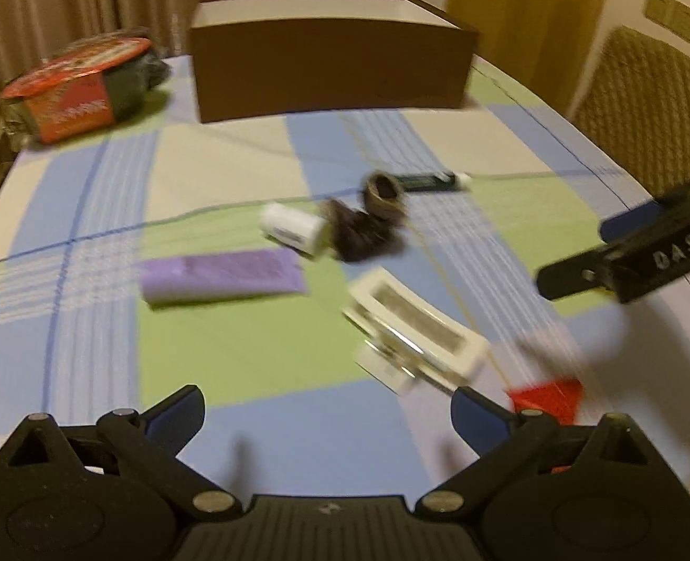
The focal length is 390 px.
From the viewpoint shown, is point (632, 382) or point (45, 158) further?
point (45, 158)

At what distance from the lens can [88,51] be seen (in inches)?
14.27

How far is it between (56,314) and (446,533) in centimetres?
29.1

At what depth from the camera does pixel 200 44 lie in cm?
33.0

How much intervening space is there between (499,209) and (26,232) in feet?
1.485

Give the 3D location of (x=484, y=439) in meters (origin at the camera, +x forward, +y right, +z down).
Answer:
(0.107, 0.043, 0.048)

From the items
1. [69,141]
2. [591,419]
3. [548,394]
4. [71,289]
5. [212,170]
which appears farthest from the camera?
[69,141]

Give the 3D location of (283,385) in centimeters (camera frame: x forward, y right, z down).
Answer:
(21.7, -3.5, 6.0)

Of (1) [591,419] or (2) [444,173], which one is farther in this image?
(2) [444,173]

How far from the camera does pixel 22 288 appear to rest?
241 millimetres

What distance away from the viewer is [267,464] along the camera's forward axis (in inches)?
7.33

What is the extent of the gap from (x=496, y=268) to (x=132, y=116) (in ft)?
1.494

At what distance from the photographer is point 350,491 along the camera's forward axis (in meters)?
0.181

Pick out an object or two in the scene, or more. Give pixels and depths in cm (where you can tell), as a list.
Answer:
- red-lidded noodle bowl (80, 88): 33.0 cm
- dark hair scrunchie (369, 220): 27.0 cm
- white cap (293, 228): 27.3 cm
- dark green tube (429, 181): 34.3 cm
- brown open box (332, 73): 40.1 cm
- woven chair (652, 102)

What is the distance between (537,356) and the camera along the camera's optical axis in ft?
0.794

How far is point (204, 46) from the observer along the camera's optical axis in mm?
334

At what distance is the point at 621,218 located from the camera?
8.96 inches

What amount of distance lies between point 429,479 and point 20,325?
303 mm
